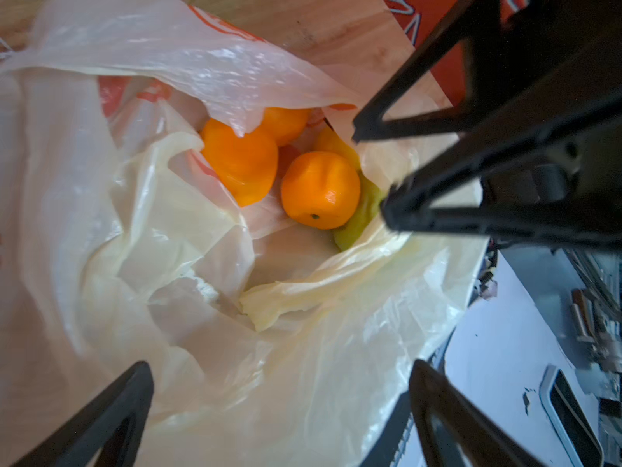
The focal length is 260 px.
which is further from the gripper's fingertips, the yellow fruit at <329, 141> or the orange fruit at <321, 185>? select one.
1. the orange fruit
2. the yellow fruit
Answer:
2.
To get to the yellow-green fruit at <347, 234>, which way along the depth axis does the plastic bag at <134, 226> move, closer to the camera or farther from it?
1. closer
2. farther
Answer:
2.
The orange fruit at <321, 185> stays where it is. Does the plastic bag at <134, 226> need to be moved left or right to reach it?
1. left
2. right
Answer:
2.
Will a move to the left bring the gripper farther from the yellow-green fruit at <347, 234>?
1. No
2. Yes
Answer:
2.
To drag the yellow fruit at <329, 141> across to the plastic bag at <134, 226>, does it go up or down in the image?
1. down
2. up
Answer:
1.
